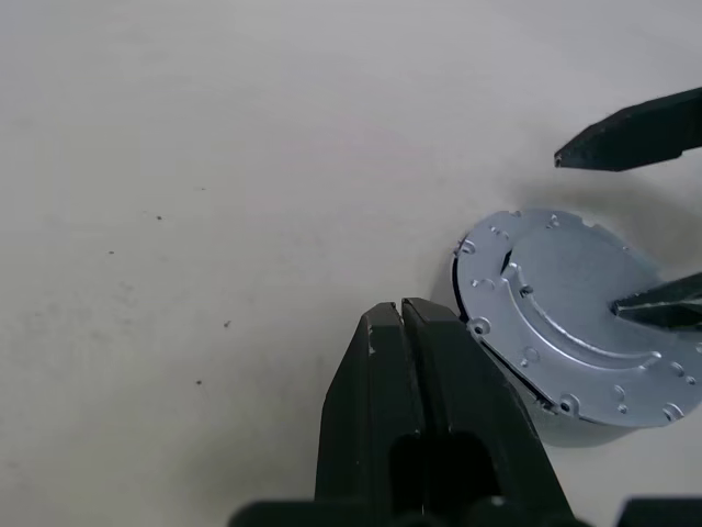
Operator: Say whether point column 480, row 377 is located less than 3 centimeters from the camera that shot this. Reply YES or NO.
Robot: NO
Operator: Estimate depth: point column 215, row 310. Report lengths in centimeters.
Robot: around 15.5 centimeters
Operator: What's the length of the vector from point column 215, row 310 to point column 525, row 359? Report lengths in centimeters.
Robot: around 10.5 centimeters
